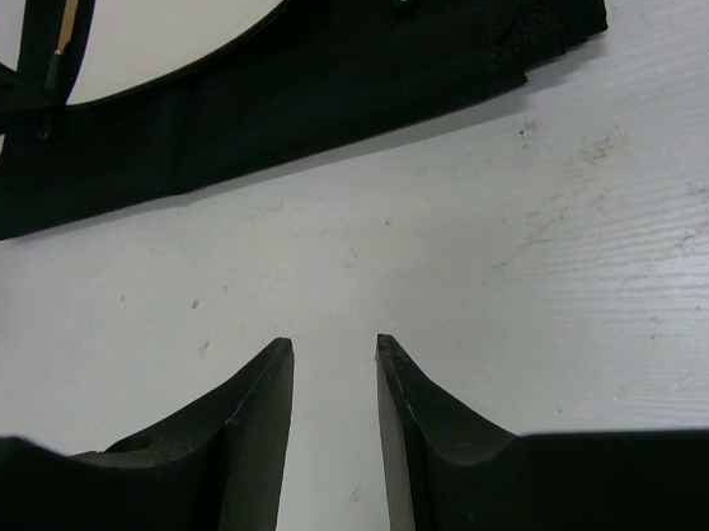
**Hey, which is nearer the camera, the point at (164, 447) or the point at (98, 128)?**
the point at (164, 447)

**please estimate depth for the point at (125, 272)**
13.2 inches

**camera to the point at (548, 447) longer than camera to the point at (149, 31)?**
no

